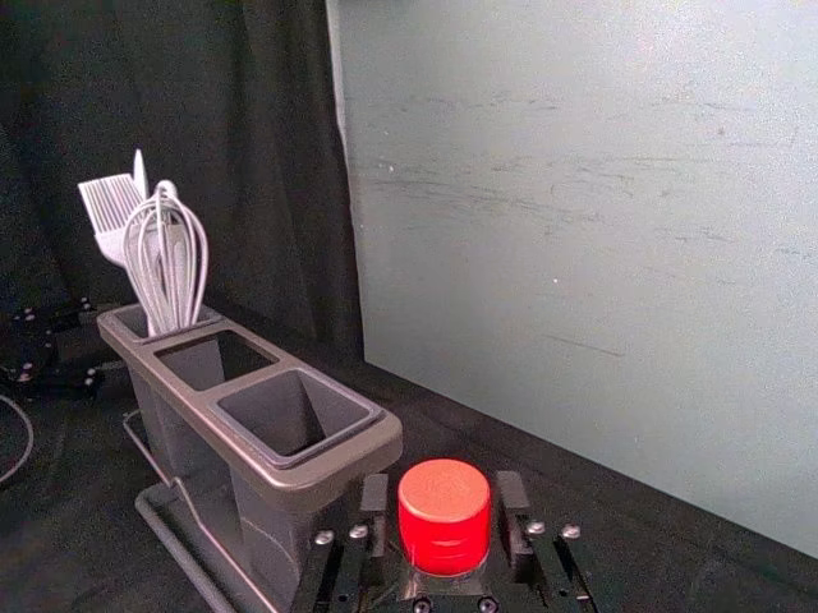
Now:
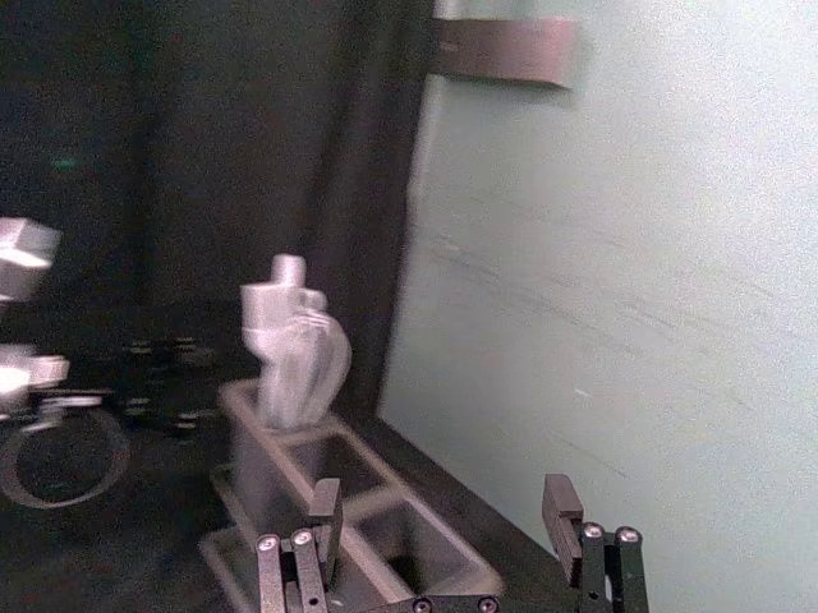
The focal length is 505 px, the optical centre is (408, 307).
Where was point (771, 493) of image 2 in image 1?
[771, 325]
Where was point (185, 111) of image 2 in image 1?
[60, 82]
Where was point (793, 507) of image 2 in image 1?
[797, 333]
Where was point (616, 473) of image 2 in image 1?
[610, 353]
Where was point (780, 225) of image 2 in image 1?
[716, 23]
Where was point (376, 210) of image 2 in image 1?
[303, 150]
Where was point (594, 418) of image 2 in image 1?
[575, 302]
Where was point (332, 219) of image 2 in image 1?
[260, 171]
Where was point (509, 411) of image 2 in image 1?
[489, 323]
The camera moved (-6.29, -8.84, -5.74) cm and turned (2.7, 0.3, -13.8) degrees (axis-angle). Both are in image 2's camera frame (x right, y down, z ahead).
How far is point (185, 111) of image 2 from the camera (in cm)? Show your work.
Match in image 1: (60, 82)
Lens distortion: small
Without the rotation = (60, 82) rotated by (-2.7, -0.3, 13.8) degrees = (124, 34)
Disparity in y = 34 - 111 = -77 px
Pixels from centre = 34 - 307 = -273 px
Depth = (focal length · move down - pixels from centre · move ahead) / disparity = (505 · (-8.84) - (-273) · (-5.74)) / (-77) = (-4464.2 - 1567.02) / (-77) = -6031.22 / (-77) = 78.3 cm
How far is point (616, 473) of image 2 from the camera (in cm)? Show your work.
Match in image 1: (610, 353)
Lens distortion: small
Without the rotation = (610, 353) rotated by (-2.7, -0.3, 13.8) degrees = (589, 424)
Disparity in y = 424 - 473 = -49 px
Pixels from centre = 424 - 307 = 117 px
Depth = (focal length · move down - pixels from centre · move ahead) / disparity = (505 · (-8.84) - 117 · (-5.74)) / (-49) = (-4464.2 - (-671.58)) / (-49) = -3792.62 / (-49) = 77.4 cm
